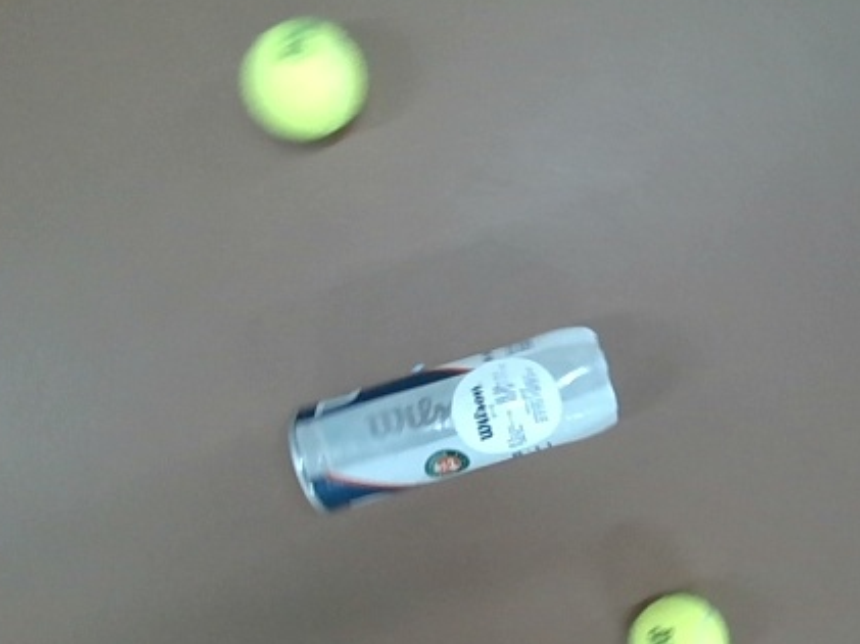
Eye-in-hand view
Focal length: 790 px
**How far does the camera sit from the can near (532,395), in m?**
0.505 m

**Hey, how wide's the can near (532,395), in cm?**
7.1 cm

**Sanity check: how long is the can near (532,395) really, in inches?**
8.3 in

